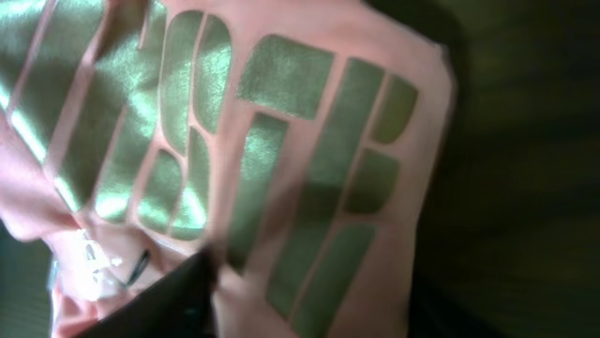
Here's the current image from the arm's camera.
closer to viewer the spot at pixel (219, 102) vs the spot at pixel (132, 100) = spot at pixel (219, 102)
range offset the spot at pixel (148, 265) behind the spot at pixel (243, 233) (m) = 0.020
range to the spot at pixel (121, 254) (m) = 0.108
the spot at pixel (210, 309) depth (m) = 0.089
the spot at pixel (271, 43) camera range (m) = 0.085
